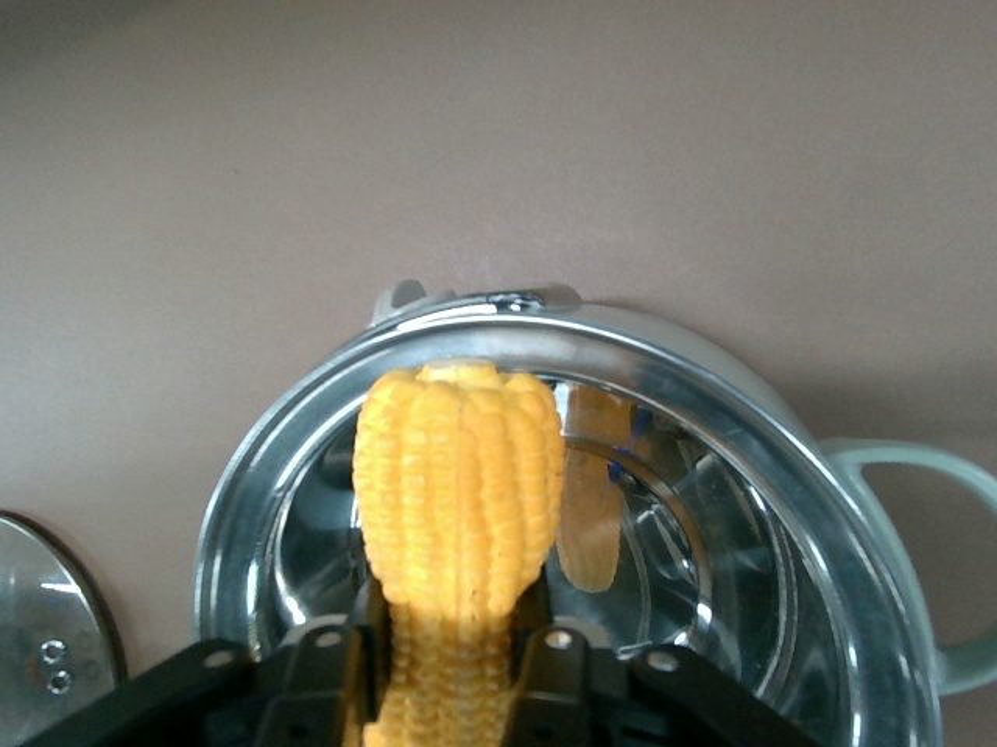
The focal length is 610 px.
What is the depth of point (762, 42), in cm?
26.7
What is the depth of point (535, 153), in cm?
29.5
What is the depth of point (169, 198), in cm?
34.6
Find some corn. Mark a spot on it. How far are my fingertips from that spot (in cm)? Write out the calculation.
Where the fingertips would meet: pixel (462, 595), depth ≈ 16.4 cm
Corn: pixel (458, 452), depth ≈ 12.6 cm
Forward = object depth - fingertip depth = 12.6 - 16.4 = -3.8 cm
Right of the fingertips ≈ 0.2 cm
Down from the fingertips ≈ -4.4 cm
Straight-line distance = √(forward² + right² + down²) = √((-3.8)² + 0.2² + (-4.4)²) = 5.8 cm
